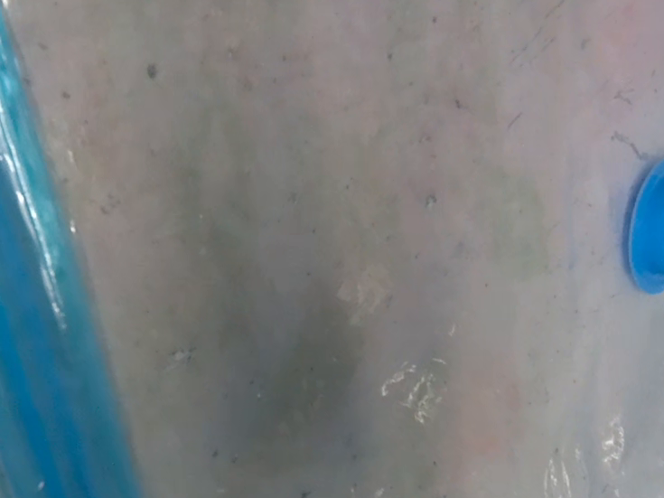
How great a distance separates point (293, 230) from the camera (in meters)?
0.16

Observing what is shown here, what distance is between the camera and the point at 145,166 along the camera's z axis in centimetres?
13.5

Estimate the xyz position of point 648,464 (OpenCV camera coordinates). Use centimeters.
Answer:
(15.3, 10.0, 30.6)

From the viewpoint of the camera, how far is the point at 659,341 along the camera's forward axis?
11.72 inches

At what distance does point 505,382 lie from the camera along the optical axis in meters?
0.23

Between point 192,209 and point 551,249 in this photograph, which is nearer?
point 192,209

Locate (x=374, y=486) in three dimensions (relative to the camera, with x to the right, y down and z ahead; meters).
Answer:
(0.013, 0.071, 0.188)

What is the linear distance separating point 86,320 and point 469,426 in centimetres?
14.2

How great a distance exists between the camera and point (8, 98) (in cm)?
11.6

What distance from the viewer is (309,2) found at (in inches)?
6.27

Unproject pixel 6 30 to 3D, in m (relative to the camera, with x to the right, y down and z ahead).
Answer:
(-0.062, -0.038, 0.116)

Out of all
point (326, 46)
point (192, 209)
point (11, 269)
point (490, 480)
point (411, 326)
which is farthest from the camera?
point (490, 480)

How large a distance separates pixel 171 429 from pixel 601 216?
7.39 inches

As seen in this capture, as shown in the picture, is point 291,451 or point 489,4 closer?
point 291,451

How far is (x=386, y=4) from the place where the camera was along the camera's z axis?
0.575 ft

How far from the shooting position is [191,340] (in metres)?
0.14

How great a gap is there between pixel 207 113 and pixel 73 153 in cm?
3.3

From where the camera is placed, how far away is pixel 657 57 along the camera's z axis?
0.27m

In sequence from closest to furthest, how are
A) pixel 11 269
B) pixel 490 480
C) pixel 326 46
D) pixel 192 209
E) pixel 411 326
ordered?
pixel 11 269 < pixel 192 209 < pixel 326 46 < pixel 411 326 < pixel 490 480

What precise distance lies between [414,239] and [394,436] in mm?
58

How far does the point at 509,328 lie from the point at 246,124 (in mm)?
124

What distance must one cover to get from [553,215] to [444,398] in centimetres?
7.6

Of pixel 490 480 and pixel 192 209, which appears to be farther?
pixel 490 480
